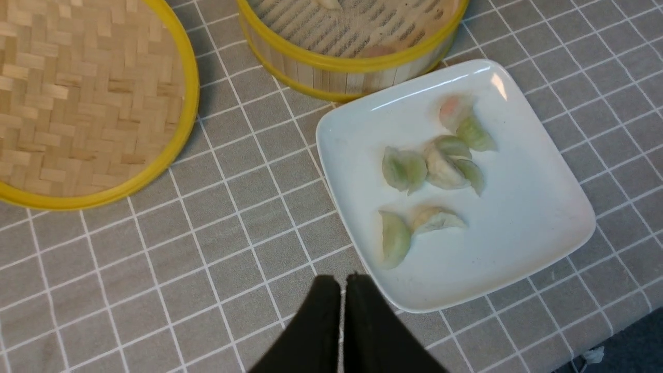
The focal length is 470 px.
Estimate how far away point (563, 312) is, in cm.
44.9
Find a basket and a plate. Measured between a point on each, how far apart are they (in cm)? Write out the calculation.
Basket: pixel (337, 79), depth: about 48.0 cm
Plate: pixel (530, 218), depth: about 47.4 cm
Offset in the image plane: about 24.1 cm
Depth offset = 48.0 - 47.4 = 0.6 cm
Distance = sqrt(offset in the image plane^2 + depth offset^2) = sqrt(24.1^2 + 0.6^2) = 24.1 cm
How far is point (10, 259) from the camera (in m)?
0.453
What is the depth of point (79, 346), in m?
0.428
